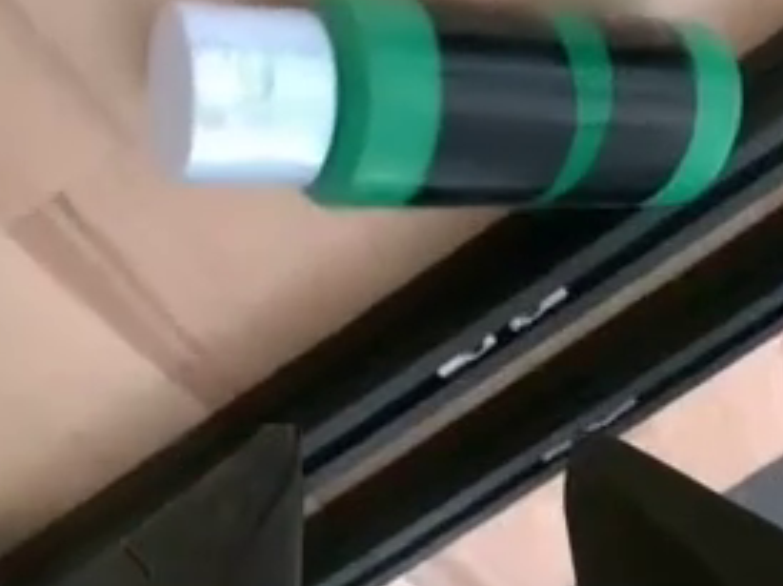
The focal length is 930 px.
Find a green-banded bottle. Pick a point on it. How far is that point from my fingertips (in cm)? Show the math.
Where the fingertips would meet: pixel (454, 528), depth ≈ 10.9 cm
Green-banded bottle: pixel (455, 95), depth ≈ 13.8 cm
Ahead = object depth - fingertip depth = 13.8 - 10.9 = 2.9 cm
Right of the fingertips ≈ 0.3 cm
Down from the fingertips ≈ -5.9 cm
Straight-line distance = sqrt(ahead^2 + right^2 + down^2) = sqrt(2.9^2 + 0.3^2 + (-5.9)^2) = 6.6 cm
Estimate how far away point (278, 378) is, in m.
0.206
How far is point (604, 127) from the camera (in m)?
0.152
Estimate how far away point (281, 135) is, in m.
0.131
